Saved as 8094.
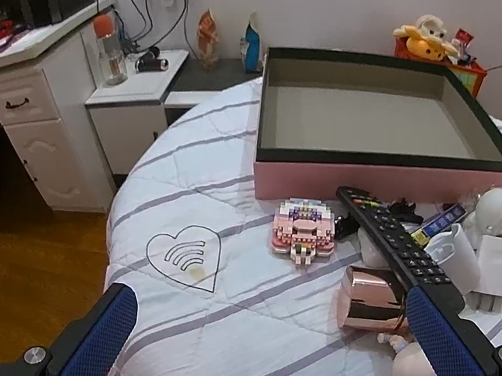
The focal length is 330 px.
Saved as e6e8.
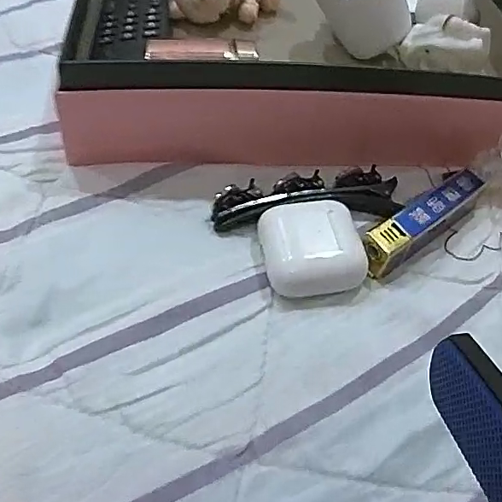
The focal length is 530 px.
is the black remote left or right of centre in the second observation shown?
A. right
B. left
B. left
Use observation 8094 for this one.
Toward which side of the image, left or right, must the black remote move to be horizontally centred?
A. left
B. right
A. left
